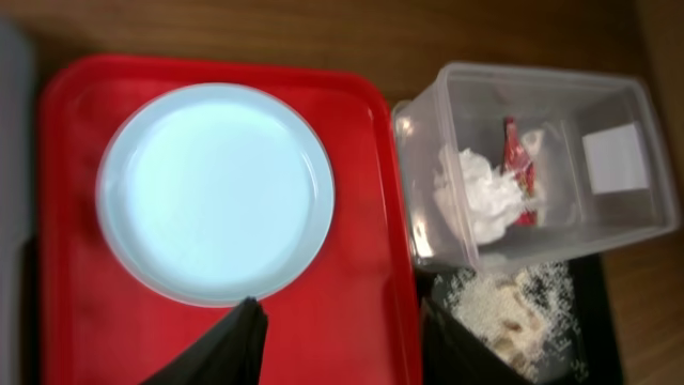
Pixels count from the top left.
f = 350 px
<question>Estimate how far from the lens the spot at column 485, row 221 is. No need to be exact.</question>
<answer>37 cm.</answer>
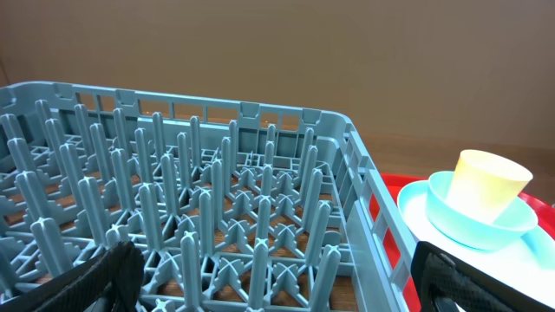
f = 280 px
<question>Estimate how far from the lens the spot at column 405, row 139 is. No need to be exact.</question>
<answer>61 cm.</answer>
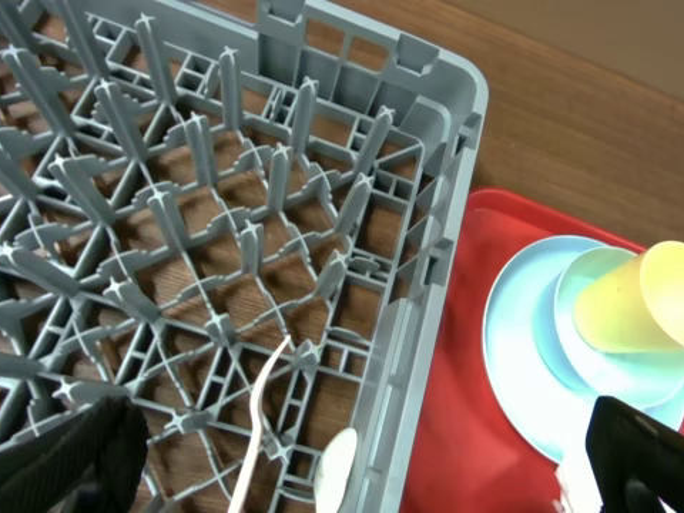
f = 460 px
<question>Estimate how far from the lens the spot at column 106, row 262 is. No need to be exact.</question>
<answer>30 cm.</answer>
